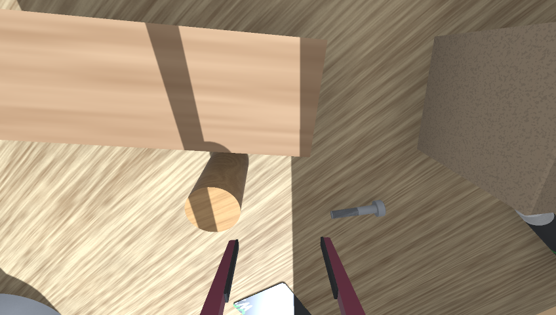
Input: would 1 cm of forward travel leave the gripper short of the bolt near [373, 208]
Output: Yes
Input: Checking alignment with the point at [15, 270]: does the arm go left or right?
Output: left
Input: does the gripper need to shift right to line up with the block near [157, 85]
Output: No
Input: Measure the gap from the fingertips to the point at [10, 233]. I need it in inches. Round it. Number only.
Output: 8
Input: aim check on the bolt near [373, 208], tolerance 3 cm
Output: No
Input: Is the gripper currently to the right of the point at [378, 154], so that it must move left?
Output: No
